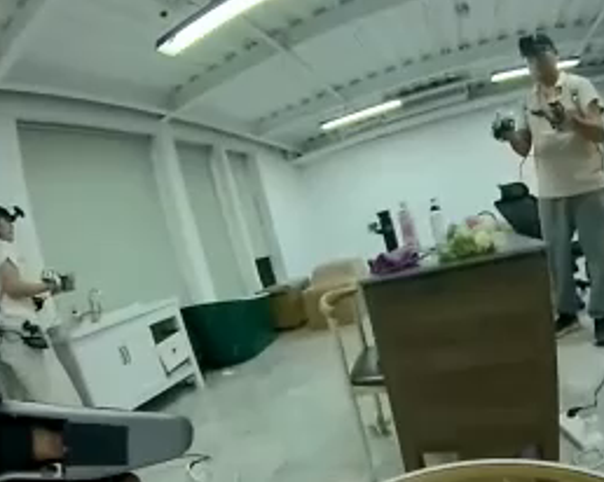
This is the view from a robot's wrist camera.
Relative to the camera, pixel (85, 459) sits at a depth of 13 cm.
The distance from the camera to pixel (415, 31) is 350 cm.
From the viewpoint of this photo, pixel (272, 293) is 401 cm away.
